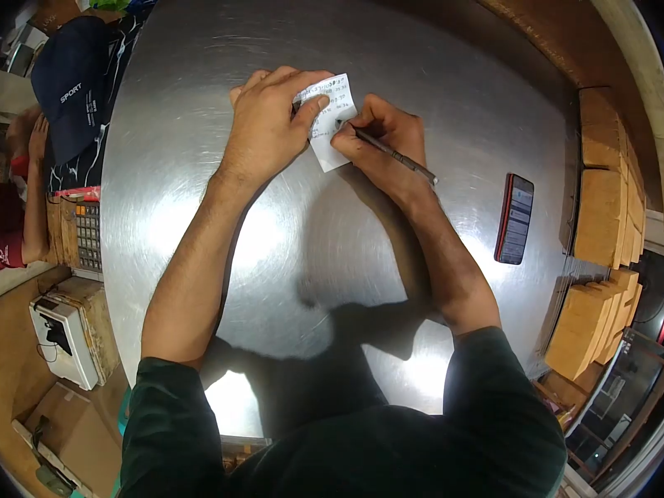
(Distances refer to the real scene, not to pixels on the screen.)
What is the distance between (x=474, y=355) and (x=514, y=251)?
0.223m

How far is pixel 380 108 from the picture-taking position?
22.9 centimetres

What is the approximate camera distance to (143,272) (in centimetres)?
26.7

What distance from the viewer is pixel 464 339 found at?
322 mm

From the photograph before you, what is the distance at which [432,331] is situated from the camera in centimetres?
38.7

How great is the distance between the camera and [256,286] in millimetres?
311

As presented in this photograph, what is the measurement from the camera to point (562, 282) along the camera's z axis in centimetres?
45.7

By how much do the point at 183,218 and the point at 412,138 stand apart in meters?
0.274

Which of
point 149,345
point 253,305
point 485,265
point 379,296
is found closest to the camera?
point 149,345

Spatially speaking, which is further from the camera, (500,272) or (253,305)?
(500,272)

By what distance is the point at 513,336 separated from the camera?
0.456 metres

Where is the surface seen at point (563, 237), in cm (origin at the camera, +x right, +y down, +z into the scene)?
(56.1, -2.8, 42.7)

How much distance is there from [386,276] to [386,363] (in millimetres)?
152

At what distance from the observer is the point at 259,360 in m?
0.333

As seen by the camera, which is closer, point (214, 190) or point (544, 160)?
point (214, 190)

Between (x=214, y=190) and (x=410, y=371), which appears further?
(x=410, y=371)

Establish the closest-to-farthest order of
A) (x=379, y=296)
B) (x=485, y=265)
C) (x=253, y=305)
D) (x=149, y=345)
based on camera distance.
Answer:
1. (x=149, y=345)
2. (x=253, y=305)
3. (x=379, y=296)
4. (x=485, y=265)

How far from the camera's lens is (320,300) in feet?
1.097

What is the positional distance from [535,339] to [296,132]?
700 mm

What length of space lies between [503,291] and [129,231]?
2.055 ft

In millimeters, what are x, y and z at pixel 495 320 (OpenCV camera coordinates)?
(243, 105, 313)

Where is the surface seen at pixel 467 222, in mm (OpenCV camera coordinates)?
(215, -41, 363)

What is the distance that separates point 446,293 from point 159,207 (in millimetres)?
389
